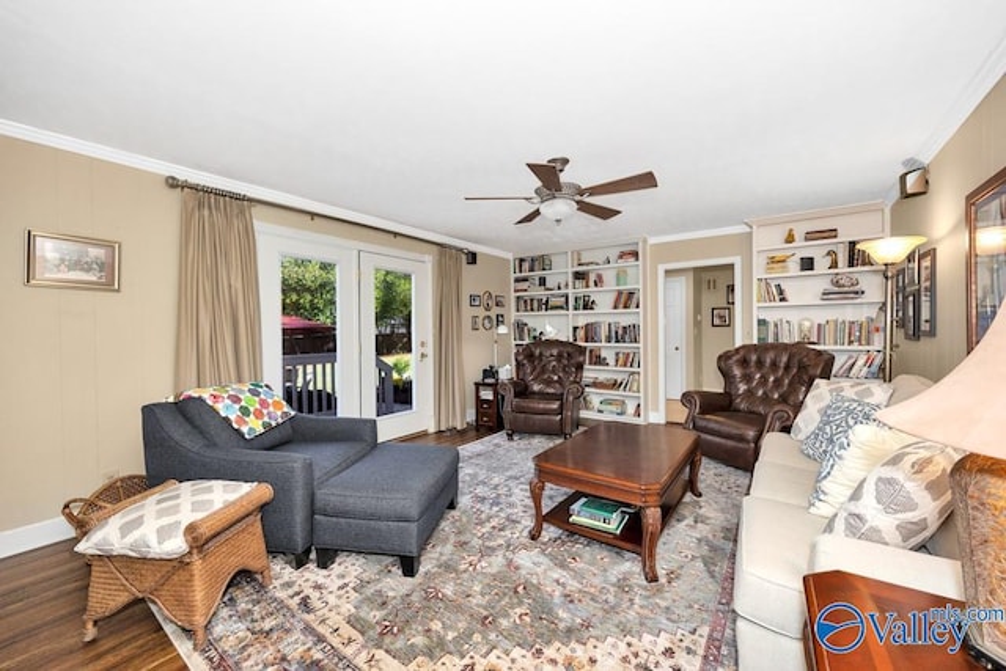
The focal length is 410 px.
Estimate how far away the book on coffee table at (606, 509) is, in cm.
228.5
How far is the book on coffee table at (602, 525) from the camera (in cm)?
221.9
